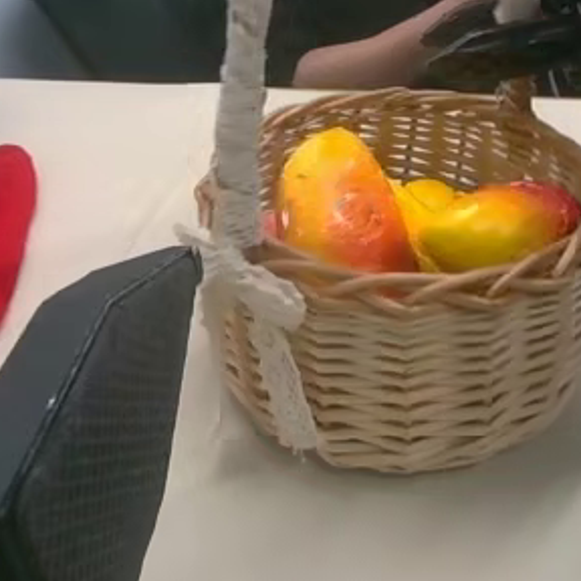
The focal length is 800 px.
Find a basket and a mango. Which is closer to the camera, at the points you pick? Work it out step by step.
Basket: pixel (384, 372), depth ≈ 29.6 cm
Mango: pixel (337, 204), depth ≈ 33.9 cm
Compare the depths: 29.6 < 33.9
Closer: basket
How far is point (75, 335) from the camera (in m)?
0.071
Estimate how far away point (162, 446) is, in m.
0.085
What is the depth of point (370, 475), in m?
0.337
